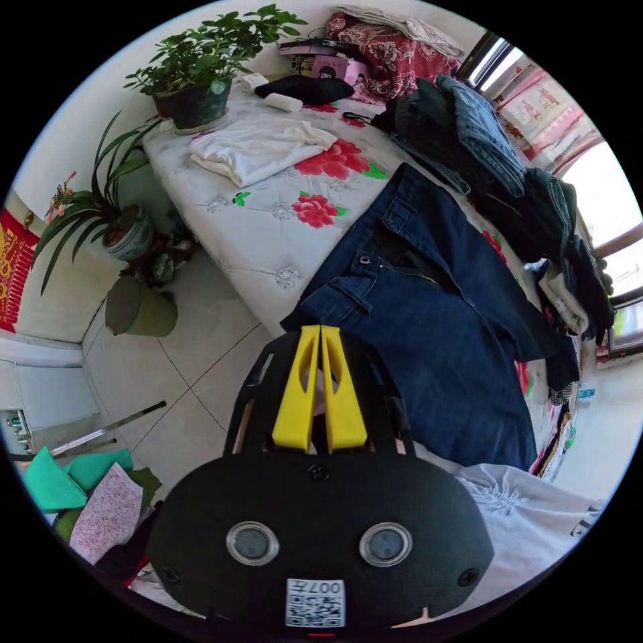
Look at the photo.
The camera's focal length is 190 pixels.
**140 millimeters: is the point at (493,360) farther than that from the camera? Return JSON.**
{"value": true}

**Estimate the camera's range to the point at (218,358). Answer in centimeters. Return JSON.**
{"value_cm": 117.5}

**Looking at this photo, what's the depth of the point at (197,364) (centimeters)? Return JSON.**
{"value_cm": 113.0}

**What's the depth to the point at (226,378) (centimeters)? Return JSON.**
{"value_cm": 116.4}

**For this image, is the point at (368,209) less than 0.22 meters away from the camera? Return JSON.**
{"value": false}

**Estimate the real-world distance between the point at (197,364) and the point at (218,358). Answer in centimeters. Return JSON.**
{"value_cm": 16.4}

